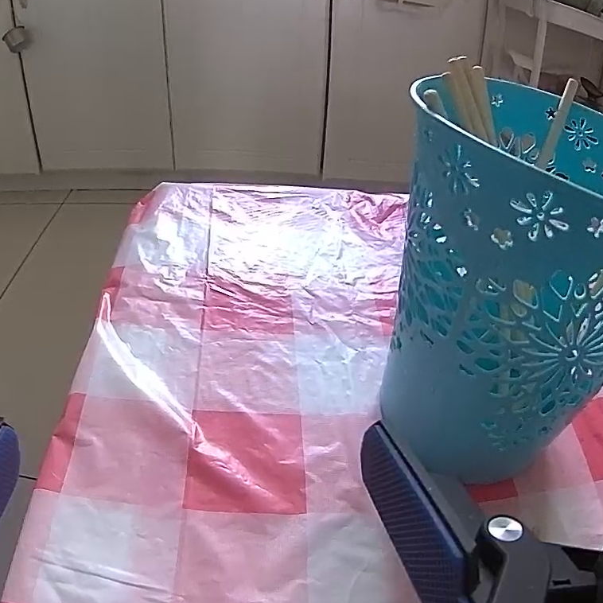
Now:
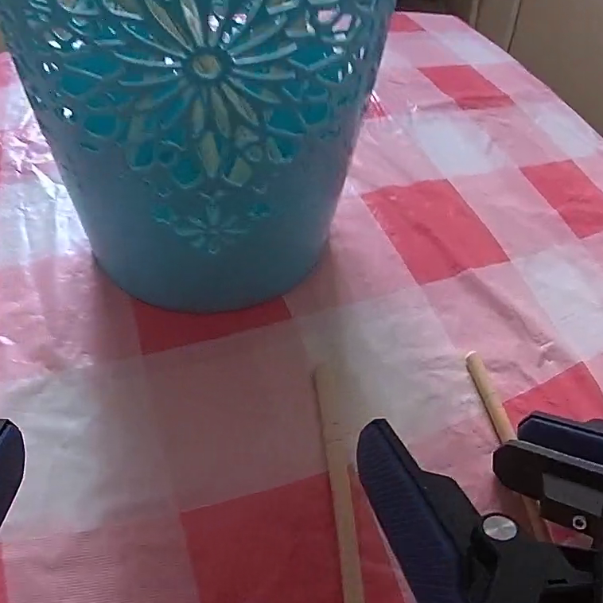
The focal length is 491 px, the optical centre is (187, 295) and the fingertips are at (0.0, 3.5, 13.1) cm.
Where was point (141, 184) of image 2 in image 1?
[488, 403]
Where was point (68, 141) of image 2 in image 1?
[448, 359]
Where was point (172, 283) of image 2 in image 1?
[456, 461]
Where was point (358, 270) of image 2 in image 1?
[559, 466]
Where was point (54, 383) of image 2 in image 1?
[357, 520]
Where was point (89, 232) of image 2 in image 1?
[387, 404]
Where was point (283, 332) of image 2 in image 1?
[512, 505]
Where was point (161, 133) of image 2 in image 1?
[524, 380]
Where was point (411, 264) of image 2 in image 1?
[591, 465]
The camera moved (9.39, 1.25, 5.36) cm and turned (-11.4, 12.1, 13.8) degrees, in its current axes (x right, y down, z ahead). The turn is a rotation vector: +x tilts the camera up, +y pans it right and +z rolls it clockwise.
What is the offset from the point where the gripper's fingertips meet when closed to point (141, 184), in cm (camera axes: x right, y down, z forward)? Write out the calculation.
Match in image 1: (488, 403)
Lens distortion: too large to triangulate
Depth ≈ 12.8 cm
Right of the camera = (x − centre x) × depth / focal length = (141 − 187) × 12.8 / 491 = -1.2 cm
Down from the camera = (y − centre y) × depth / focal length = (184 − 295) × 12.8 / 491 = -2.9 cm
From the fingertips = (right, down, depth) − fingertips = (-1.2, -2.9, 12.8) − (0.0, 3.5, 13.1) = (-1.2, -6.4, -0.3) cm
Between the fingers? no
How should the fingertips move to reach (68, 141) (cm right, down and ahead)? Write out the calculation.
Match in image 1: (448, 359)
Lens distortion: too large to triangulate
Depth ≈ 12.7 cm
Right of the camera ≈ -3.3 cm
Down from the camera ≈ -4.2 cm
From the fingertips = (right, down, depth) − fingertips = (-3.3, -4.2, 12.7) − (0.0, 3.5, 13.1) = (-3.3, -7.7, -0.4) cm
Between the fingers? no
